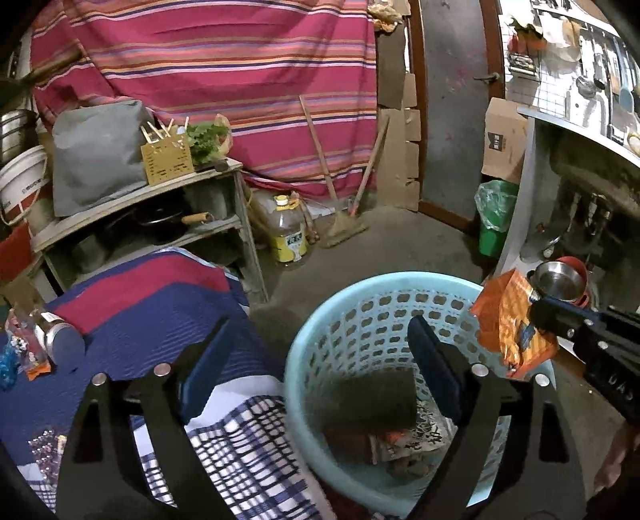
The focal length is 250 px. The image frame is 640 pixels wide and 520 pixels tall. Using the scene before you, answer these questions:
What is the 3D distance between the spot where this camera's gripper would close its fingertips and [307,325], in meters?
0.090

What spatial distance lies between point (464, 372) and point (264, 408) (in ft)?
0.490

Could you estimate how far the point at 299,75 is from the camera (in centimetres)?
103.2

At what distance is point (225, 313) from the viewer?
0.894 ft

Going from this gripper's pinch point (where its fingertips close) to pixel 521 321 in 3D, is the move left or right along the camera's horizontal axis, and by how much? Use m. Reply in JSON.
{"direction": "right", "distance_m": 0.134}

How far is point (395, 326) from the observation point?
0.303m

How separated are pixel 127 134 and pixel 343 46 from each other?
1.219 m

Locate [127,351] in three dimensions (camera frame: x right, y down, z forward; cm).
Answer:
(-21.3, 10.6, 19.7)

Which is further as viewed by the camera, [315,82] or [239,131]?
[315,82]

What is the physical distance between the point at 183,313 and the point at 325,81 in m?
1.367

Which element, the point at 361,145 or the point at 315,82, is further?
the point at 361,145

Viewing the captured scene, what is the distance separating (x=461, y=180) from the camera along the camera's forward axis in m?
1.262

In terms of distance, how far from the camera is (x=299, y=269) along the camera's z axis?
116.0 cm

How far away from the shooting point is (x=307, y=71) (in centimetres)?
104.8

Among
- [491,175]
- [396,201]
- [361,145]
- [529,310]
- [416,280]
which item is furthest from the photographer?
[396,201]

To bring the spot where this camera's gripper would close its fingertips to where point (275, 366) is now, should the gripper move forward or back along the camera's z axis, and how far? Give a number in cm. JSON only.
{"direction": "forward", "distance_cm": 9.6}

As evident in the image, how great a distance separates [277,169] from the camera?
121.4cm

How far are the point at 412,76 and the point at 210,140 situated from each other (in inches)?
49.83

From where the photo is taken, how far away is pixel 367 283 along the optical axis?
0.262 meters

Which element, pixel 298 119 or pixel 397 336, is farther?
pixel 298 119

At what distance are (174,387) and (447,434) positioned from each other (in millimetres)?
364

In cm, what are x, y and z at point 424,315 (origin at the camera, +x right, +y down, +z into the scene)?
(13.4, 7.7, 29.1)

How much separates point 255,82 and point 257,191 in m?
0.560

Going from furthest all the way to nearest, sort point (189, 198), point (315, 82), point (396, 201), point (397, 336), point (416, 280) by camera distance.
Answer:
point (396, 201), point (315, 82), point (189, 198), point (397, 336), point (416, 280)

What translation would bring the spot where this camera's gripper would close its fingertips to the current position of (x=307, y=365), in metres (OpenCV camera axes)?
(-0.011, 0.058, 0.062)

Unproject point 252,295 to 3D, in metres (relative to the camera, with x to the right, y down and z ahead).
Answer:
(-0.288, 0.171, 1.014)

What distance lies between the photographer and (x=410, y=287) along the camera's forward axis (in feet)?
0.904
